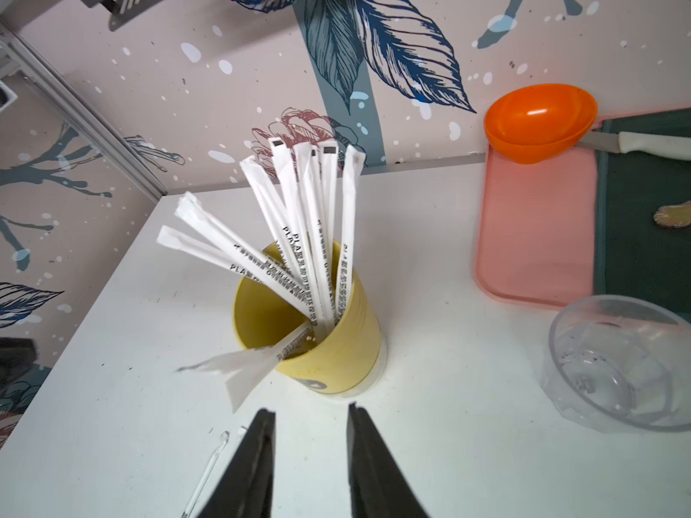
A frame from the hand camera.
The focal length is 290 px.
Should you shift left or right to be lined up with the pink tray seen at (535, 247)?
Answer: Right, no doubt.
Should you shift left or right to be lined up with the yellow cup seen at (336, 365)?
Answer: Right, no doubt.
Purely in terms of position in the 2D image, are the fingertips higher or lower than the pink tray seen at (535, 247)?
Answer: In the 2D image, the fingertips appear lower than the pink tray seen at (535, 247).
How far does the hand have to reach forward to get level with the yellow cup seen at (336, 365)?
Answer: Roughly 116 mm.
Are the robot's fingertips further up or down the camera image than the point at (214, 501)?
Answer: The robot's fingertips are further up in the camera image.
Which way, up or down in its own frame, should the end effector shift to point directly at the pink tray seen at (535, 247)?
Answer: In gripper coordinates, the vertical direction toward the pink tray seen at (535, 247) is down.
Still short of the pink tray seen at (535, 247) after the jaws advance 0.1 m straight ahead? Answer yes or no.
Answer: yes
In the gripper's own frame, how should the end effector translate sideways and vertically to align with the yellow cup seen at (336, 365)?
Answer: Shift 23 mm to the right and 96 mm down.
